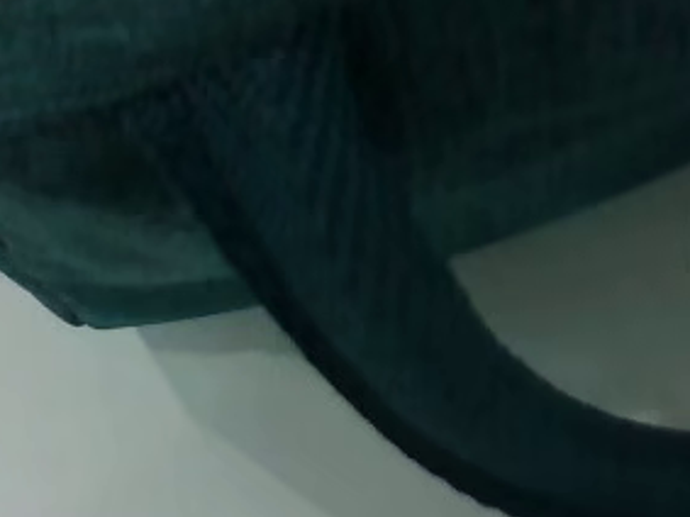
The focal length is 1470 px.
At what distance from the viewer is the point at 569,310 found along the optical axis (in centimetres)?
26.0

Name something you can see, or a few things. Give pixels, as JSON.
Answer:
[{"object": "loop handle", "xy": [608, 454]}]

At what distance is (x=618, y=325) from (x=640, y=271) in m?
0.011

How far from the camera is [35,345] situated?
0.296 meters

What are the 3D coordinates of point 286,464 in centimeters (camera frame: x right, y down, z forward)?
(-1.1, 3.8, 26.8)

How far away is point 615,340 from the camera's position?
0.256 meters

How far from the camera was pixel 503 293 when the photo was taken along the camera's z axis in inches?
10.39

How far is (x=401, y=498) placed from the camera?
0.259 m

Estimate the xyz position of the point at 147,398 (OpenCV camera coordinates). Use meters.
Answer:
(-0.038, 0.027, 0.283)

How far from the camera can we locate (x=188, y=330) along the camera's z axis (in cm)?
28.6

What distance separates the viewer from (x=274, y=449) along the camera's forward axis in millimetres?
270

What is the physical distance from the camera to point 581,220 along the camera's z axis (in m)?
0.265
